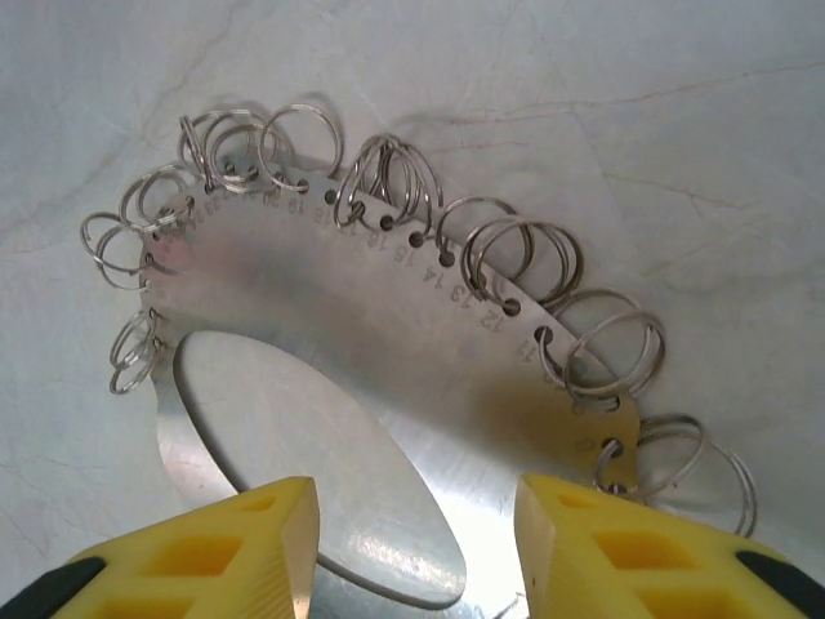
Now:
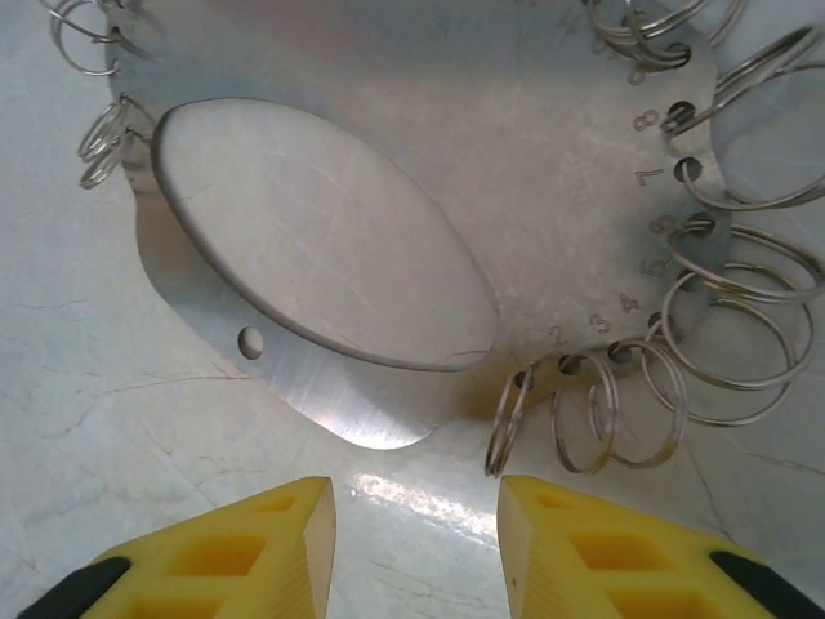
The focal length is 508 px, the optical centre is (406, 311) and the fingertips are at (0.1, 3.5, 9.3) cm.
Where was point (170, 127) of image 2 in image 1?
[192, 344]
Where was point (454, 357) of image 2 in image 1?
[436, 595]
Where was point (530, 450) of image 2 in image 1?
out of view
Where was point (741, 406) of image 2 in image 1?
out of view
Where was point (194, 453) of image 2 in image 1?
out of view
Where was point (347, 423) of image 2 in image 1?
out of view
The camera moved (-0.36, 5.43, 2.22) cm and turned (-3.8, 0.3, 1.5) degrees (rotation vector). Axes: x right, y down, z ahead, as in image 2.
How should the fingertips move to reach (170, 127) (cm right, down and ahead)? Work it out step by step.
Match in image 1: (192, 344)
Lens distortion: small
With the camera's turn undone = (192, 344) rotated by (3.8, -0.3, -1.5) degrees = (190, 316)
Parallax in y = 316 − 127 = 189 px
Pixels from centre = 316 − 311 = 5 px
Depth = (focal length × move down − pixels from centre × move ahead) / parallax = (508 × 5.43 − 5 × 2.22) / 189 = (2758.44 − 11.1) / 189 = 2747.34 / 189 = 14.5 cm
Right of the camera = (x − centre x) × depth / focal length = (170 − 406) × 14.5 / 508 = -6.7 cm
Down from the camera = (y − centre y) × depth / focal length = (127 − 311) × 14.5 / 508 = -5.3 cm
Offset = (right, down, depth) − fingertips = (-6.7, -5.3, 14.5) − (0.1, 3.5, 9.3) = (-6.8, -8.8, 5.2) cm
Between the fingers? no
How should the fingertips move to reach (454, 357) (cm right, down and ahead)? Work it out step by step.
Match in image 1: (436, 595)
Lens distortion: small
With the camera's turn undone = (436, 595) rotated by (3.8, -0.3, -1.5) degrees = (439, 551)
Parallax in y = 551 − 357 = 194 px
Pixels from centre = 551 − 311 = 240 px
Depth = (focal length × move down − pixels from centre × move ahead) / parallax = (508 × 5.43 − 240 × 2.22) / 194 = (2758.44 − 532.8) / 194 = 2225.64 / 194 = 11.5 cm
Right of the camera = (x − centre x) × depth / focal length = (454 − 406) × 11.5 / 508 = 1.1 cm
Down from the camera = (y − centre y) × depth / focal length = (357 − 311) × 11.5 / 508 = 1.0 cm
Offset = (right, down, depth) − fingertips = (1.1, 1.0, 11.5) − (0.1, 3.5, 9.3) = (1.0, -2.5, 2.2) cm
Between the fingers? no
